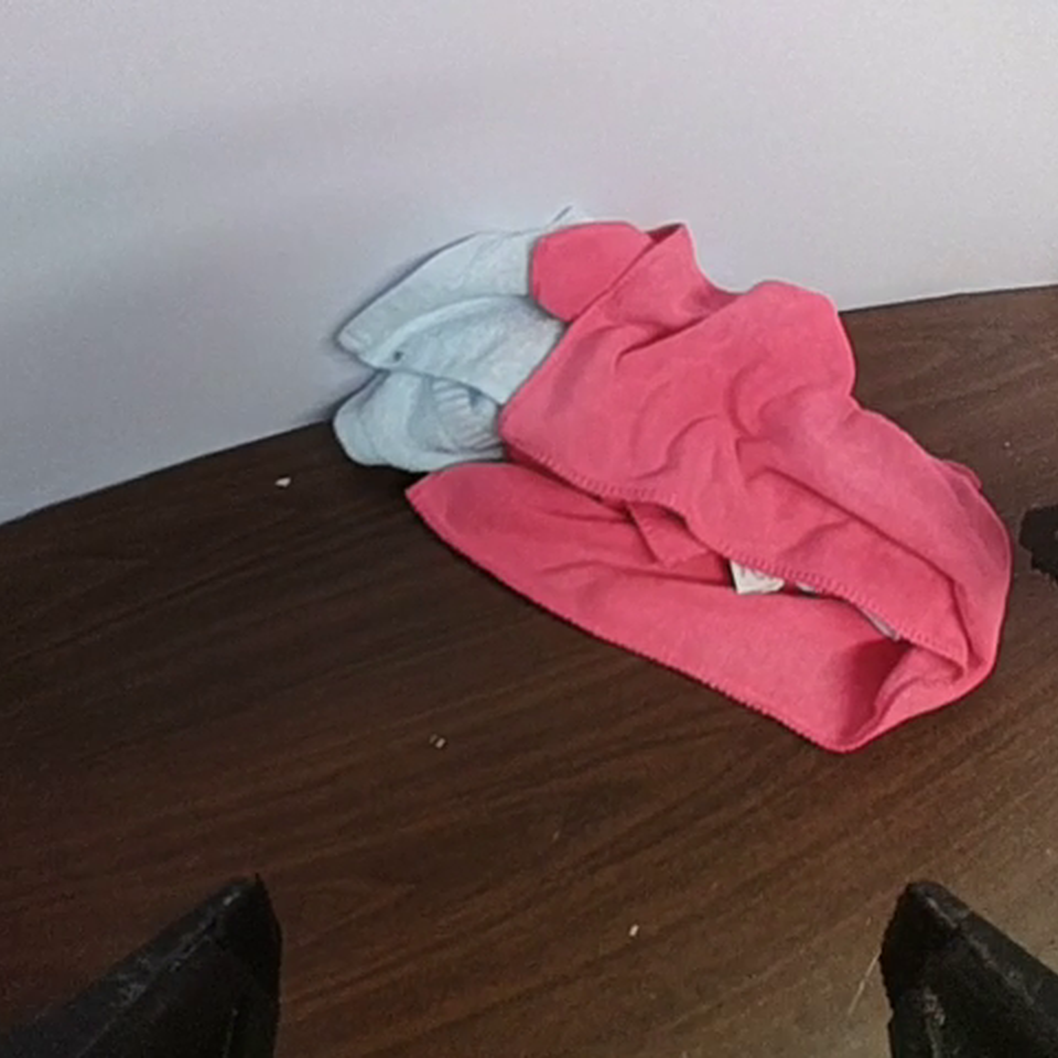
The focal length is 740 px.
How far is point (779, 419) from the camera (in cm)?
32.6
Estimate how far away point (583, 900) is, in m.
0.27
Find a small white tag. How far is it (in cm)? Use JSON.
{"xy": [748, 583], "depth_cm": 33.6}
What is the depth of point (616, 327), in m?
0.34
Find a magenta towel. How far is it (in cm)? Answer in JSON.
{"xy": [691, 435], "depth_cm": 33.1}
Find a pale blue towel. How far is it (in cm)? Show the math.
Pixel: (455, 336)
Edges: (429, 469), (465, 241)
Apparent span = √((465 − 429)² + (469 − 241)²) = 231 px
Real span ≈ 11.0 cm
Distance from the camera = focal length × real span / apparent span = 740 × 11.0 / 231 = 35.2 cm
